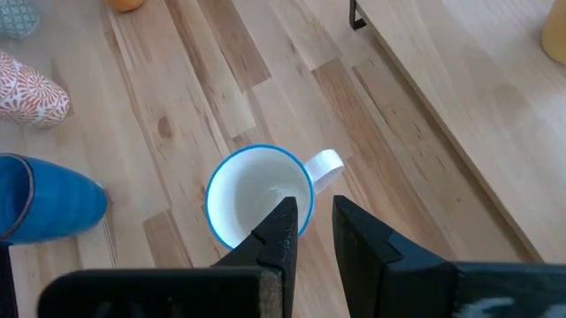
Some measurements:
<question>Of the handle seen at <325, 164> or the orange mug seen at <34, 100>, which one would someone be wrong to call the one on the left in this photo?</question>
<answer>The handle</answer>
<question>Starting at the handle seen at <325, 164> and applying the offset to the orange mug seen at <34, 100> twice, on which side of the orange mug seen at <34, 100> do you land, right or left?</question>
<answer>Left</answer>
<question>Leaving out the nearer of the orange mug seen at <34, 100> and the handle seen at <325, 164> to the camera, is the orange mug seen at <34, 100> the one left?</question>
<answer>Yes</answer>
